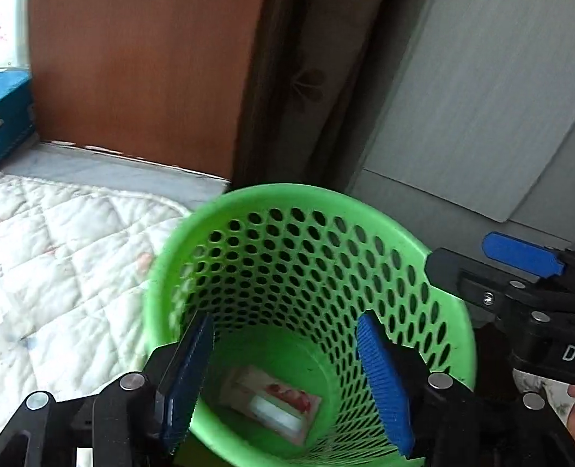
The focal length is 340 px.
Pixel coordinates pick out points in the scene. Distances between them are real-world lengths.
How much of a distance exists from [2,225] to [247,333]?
343mm

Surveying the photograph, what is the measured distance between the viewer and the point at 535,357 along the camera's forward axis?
0.270 ft

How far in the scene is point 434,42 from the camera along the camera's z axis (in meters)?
0.43

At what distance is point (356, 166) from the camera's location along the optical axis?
0.65 m

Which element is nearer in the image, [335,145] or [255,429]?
[255,429]

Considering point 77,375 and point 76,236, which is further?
point 76,236

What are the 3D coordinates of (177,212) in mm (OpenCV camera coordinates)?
(-115, -22, 339)

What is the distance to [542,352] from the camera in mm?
81

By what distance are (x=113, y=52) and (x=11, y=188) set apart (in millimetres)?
205

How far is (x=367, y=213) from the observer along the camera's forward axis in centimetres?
33.3

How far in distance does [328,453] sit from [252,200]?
264 mm

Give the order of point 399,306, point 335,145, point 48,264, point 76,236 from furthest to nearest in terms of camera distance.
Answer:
point 335,145 > point 399,306 > point 76,236 > point 48,264

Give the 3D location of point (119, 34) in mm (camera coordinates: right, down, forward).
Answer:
(-175, -209, 274)

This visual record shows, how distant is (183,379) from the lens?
8.0 centimetres

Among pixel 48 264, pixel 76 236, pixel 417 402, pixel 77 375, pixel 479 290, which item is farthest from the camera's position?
pixel 76 236

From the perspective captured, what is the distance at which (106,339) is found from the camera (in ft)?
0.75

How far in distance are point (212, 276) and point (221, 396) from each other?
0.526ft

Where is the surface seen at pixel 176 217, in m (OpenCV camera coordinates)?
(-0.114, -0.016, 0.332)

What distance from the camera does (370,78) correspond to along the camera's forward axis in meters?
0.60

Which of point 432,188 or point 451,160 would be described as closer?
point 451,160

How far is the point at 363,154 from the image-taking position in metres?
0.61

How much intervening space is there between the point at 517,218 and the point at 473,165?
8.70 inches

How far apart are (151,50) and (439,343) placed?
40.7 cm
